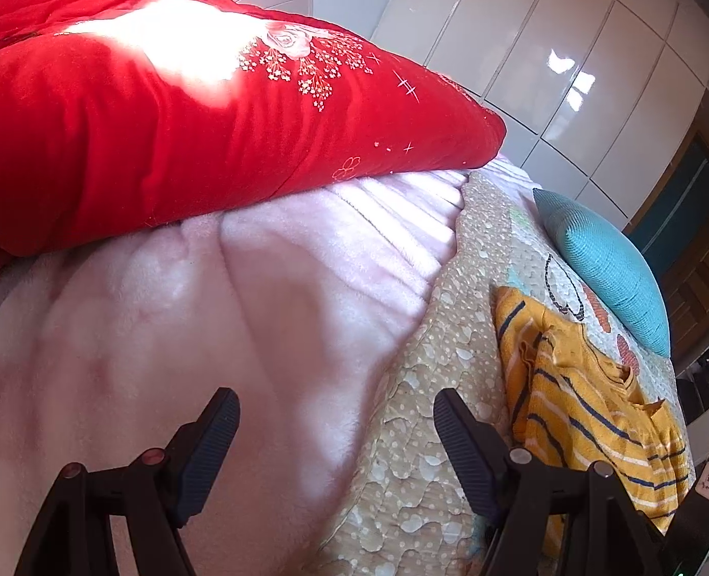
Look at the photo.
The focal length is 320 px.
distance camera the pink blanket located at [163, 323]
I need it in cm. No need to be exact. Tell me briefly.
16 cm from the camera.
I'm trying to figure out how much farther back pixel [329, 322] is than the red quilt located at [137, 119]. Any idea (cm)? No need to be exact. Answer in a sentence.
I'd say 9 cm.
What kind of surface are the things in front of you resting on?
They are resting on what looks like a bed, covered with soft bedding.
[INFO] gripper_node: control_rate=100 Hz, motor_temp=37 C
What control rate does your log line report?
100 Hz
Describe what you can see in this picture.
A folded red quilt with a floral design lies on a pale pink blanket, with a yellow striped top and a turquoise cushion to the right, near a tiled wall, and two dark gripper fingers in the foreground.
In the actual world, pixel [475, 221] is how far from pixel [113, 340] (cm)? No need to be exact. Tell me briefly.
44 cm
What's the distance from my viewpoint to pixel [113, 340] (cm)? No need to be exact. Answer in a sentence.
Pixel [113, 340] sits about 13 cm away.
